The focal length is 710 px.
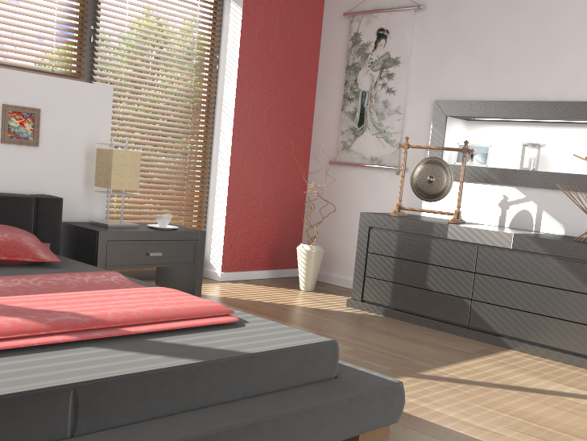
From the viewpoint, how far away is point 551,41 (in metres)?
4.21

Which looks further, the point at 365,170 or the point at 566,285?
the point at 365,170

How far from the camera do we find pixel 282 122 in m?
5.30

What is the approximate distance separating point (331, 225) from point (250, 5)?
1668 millimetres

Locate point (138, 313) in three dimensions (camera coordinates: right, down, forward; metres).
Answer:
(-0.47, 0.28, 2.18)

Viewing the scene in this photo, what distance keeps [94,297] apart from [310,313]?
2.04m

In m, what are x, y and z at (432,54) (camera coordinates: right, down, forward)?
(0.93, -1.10, 4.78)

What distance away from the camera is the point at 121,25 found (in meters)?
4.47

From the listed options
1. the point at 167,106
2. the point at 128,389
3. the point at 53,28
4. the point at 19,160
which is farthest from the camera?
the point at 167,106

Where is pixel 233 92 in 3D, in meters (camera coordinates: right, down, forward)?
(-0.41, -0.88, 4.97)

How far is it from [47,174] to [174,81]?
1.21 meters

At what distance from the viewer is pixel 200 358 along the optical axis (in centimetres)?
191

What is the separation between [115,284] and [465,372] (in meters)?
1.58

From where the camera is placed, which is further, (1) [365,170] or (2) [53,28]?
(1) [365,170]

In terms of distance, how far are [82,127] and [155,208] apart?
35.2 inches

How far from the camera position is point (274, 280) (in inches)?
209

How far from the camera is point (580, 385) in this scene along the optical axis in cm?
313

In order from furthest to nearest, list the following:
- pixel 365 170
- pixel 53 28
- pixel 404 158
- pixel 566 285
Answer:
pixel 365 170
pixel 404 158
pixel 53 28
pixel 566 285

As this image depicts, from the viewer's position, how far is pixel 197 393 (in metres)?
1.87

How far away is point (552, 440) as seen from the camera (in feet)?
7.86

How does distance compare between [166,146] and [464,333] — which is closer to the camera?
[464,333]

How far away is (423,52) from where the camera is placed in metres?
4.83

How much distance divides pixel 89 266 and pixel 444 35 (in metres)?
2.80
